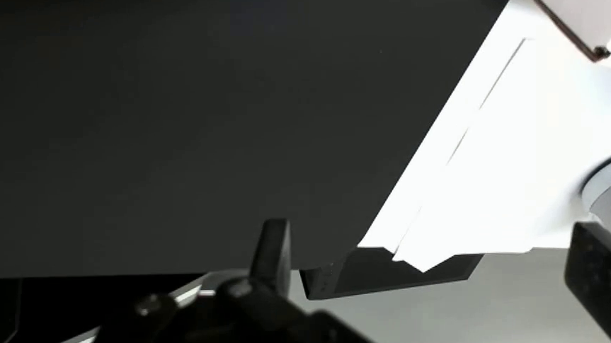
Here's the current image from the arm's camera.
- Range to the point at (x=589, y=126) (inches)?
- 21.1 inches
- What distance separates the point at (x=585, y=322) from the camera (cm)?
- 144.0 centimetres
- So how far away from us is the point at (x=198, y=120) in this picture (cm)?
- 36.8 centimetres
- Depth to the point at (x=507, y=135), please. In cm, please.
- 51.0 centimetres
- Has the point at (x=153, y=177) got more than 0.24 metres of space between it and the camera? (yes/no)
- yes
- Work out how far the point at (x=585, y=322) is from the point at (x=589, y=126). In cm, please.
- 114.2 centimetres
